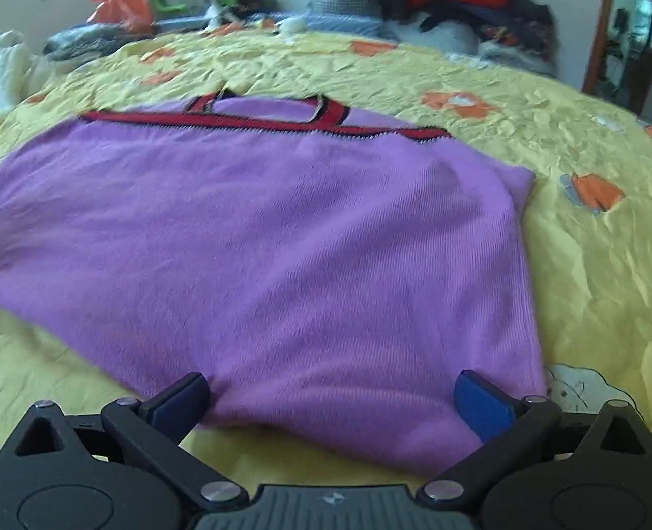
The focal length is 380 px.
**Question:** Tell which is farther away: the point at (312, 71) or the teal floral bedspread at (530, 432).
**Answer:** There isn't a teal floral bedspread in this view.

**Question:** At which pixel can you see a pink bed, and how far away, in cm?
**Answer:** I don't see a pink bed.

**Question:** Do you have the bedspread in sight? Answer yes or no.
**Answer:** yes

